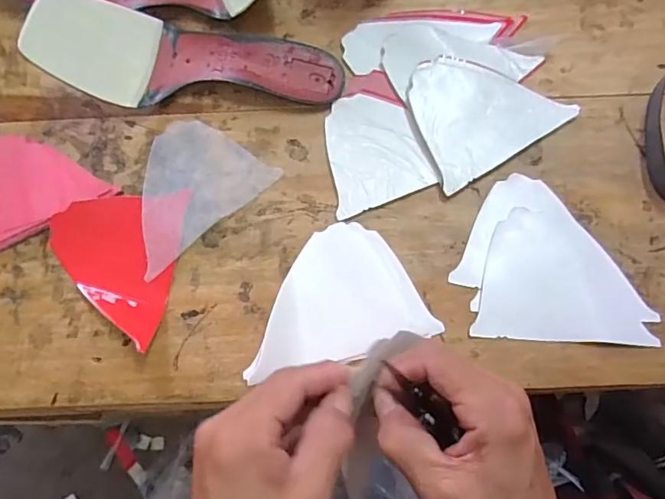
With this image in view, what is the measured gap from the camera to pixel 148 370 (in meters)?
0.375

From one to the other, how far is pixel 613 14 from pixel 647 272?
249 mm

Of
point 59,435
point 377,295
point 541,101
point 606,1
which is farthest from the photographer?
point 59,435

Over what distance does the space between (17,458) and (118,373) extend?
2.683 ft

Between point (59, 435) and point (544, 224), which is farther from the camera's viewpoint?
point (59, 435)

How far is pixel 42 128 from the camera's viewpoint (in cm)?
44.8

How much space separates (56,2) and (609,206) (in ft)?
1.521

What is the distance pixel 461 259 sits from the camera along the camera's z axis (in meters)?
0.396

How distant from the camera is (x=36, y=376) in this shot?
37.7 cm

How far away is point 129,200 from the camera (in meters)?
0.419

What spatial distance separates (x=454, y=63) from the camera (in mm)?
433

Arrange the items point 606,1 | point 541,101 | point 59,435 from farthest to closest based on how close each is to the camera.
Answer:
1. point 59,435
2. point 606,1
3. point 541,101

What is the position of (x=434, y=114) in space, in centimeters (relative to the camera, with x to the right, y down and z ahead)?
(8.4, -11.2, 42.3)

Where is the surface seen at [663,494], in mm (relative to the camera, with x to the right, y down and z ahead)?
(359, 265, 550)

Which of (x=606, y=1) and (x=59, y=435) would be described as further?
(x=59, y=435)

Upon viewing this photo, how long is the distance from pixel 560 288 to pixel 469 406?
18.9 cm

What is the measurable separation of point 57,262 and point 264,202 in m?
0.168

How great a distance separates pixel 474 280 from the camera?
0.388 metres

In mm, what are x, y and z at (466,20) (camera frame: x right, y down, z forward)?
(122, -209, 467)

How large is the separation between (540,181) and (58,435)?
99.4 cm

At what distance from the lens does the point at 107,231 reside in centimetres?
40.7

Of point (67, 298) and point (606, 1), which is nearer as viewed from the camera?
point (67, 298)

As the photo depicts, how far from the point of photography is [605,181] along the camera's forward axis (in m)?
0.414
